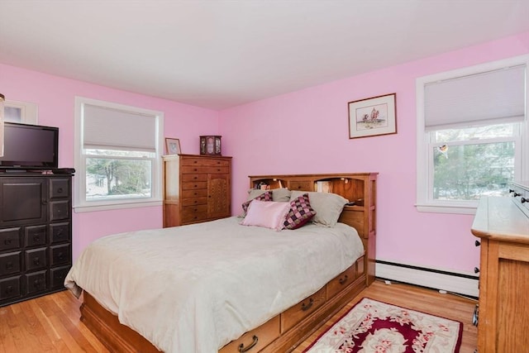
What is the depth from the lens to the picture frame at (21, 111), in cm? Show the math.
Edges: (4, 110), (38, 113)
Actual size parallel to the image plane ≈ 37.9 cm
Apparent size = sqrt((38 - 4)^2 + (113 - 110)^2) = 34 px
Focal length ≈ 280 px
Depth = focal length * actual size / apparent size = 280 * 37.9 / 34 = 312.1 cm
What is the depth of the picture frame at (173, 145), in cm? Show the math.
Edges: (172, 138), (172, 154)
Actual size parallel to the image plane ≈ 26.3 cm
Apparent size = 154 - 138 = 16 px
Depth = focal length * actual size / apparent size = 280 * 26.3 / 16 = 460.2 cm
